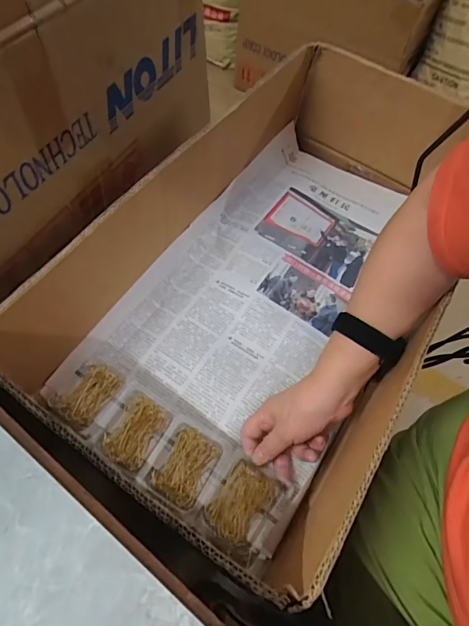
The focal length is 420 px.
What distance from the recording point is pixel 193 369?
0.53 metres

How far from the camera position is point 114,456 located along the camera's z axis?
1.494 feet

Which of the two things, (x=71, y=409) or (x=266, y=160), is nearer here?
(x=71, y=409)

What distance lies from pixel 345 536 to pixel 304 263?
39.2 centimetres

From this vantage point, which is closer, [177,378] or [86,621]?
[86,621]

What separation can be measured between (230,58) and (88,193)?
5.807 ft

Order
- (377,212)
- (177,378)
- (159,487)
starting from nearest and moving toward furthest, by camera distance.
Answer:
1. (159,487)
2. (177,378)
3. (377,212)

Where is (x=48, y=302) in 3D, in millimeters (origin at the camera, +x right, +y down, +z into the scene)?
(-180, -11, 406)

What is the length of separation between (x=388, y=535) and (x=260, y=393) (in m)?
0.20

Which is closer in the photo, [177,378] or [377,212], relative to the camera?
[177,378]

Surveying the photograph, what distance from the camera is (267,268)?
601mm

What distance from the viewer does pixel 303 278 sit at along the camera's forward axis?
1.970ft

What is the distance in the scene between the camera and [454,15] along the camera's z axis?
1.34m

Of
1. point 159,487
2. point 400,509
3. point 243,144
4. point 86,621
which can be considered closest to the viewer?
point 86,621

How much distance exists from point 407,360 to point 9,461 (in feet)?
1.11

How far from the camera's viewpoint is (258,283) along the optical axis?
590mm

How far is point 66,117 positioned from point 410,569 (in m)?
0.56

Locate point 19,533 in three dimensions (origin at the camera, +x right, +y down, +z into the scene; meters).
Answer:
(-0.109, 0.112, 0.219)

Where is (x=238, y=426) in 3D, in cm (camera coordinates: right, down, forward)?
(0.5, 13.1, 49.7)

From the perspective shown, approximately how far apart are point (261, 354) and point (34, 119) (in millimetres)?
368

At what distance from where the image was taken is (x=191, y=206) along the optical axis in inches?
23.05

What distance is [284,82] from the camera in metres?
0.60

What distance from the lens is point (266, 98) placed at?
22.71 inches
